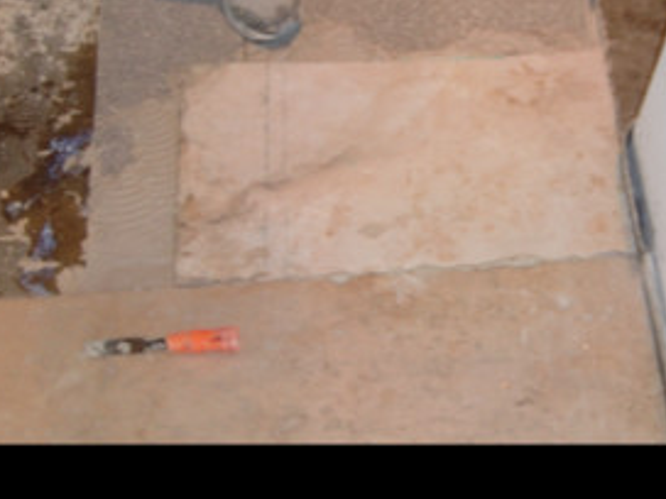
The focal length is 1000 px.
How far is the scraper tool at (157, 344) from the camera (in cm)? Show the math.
Edges: (89, 349), (238, 340)
Physical size parallel to the image plane ≈ 24.7 cm
Size in pixels = √((238 − 89)² + (349 − 340)²) = 149 px
Distance = focal length × physical size ÷ size in pixels = 1000 × 24.7 ÷ 149 = 165.8 cm
